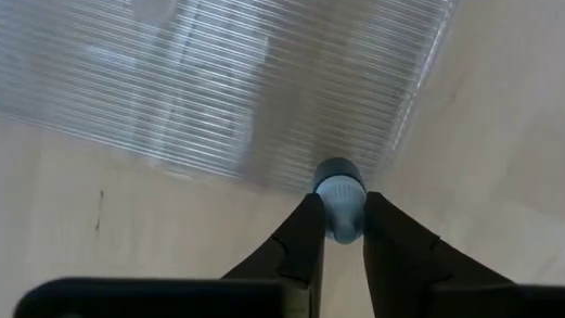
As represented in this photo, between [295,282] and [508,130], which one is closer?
[295,282]

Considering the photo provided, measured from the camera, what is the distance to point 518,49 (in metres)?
0.127

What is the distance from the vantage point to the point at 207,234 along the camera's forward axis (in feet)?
0.524

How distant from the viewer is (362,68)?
0.432 feet

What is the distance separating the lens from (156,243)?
16.2cm

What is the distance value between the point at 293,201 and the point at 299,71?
5.5 cm

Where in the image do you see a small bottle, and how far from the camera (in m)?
(338, 198), 0.103 m

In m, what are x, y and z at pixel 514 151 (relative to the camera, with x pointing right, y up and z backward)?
(0.098, 0.003, -0.142)

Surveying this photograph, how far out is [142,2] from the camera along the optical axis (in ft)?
0.412

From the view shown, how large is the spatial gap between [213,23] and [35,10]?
63mm

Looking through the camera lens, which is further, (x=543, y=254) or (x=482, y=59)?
(x=543, y=254)

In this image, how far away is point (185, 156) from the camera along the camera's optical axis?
0.147 metres

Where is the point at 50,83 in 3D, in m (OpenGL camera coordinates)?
(-0.088, 0.029, -0.137)

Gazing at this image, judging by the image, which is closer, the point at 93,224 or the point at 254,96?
the point at 254,96

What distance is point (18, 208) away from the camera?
0.515 feet

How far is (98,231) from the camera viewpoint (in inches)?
6.31

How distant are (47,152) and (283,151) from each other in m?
0.096

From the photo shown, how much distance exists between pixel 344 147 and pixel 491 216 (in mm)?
76
